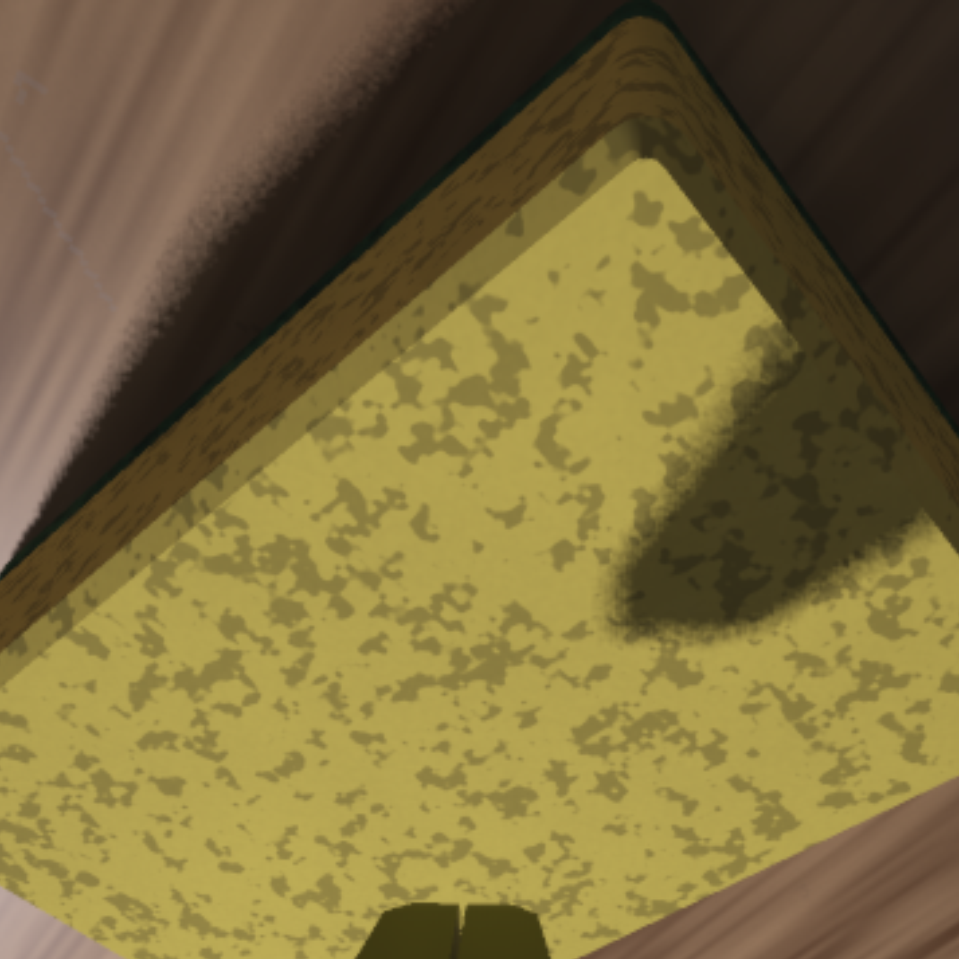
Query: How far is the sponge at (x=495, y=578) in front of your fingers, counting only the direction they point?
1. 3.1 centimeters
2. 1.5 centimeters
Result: 2
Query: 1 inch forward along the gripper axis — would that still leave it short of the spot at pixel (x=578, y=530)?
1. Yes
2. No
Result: 2
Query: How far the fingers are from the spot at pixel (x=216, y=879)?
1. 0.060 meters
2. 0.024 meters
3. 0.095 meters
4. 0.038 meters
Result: 4
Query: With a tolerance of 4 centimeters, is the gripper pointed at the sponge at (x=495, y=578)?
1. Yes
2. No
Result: 1
